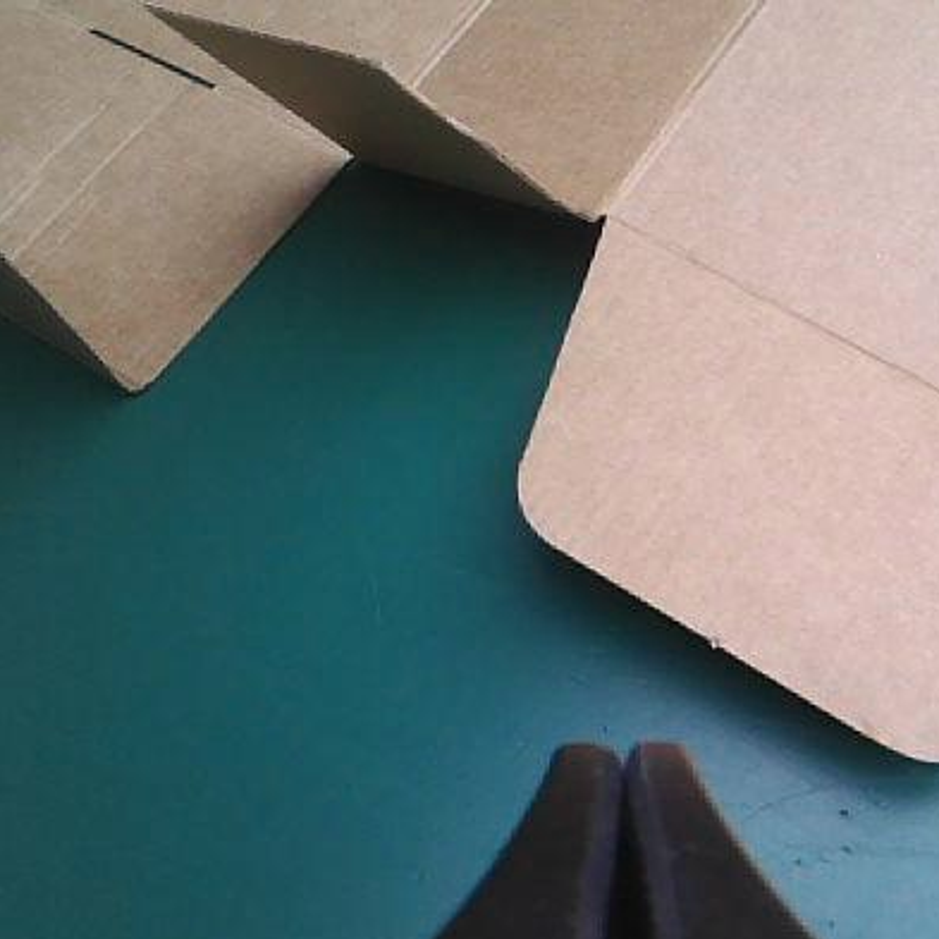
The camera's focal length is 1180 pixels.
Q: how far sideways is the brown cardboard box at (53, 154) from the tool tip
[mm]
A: 179 mm left.
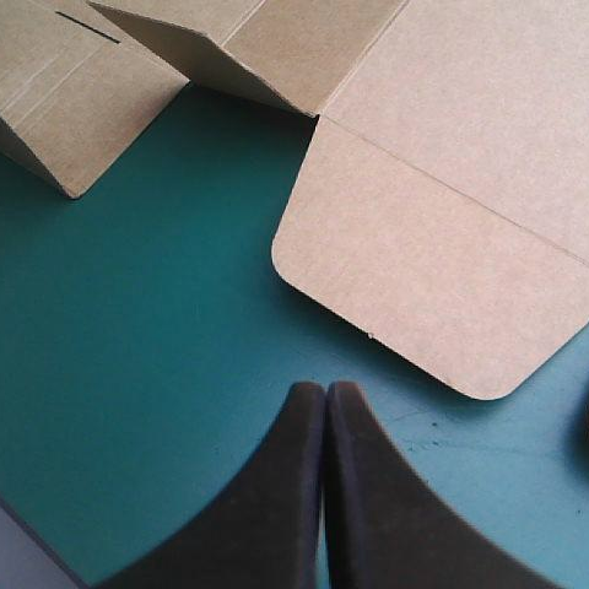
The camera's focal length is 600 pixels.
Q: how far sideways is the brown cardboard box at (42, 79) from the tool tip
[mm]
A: 172 mm left.
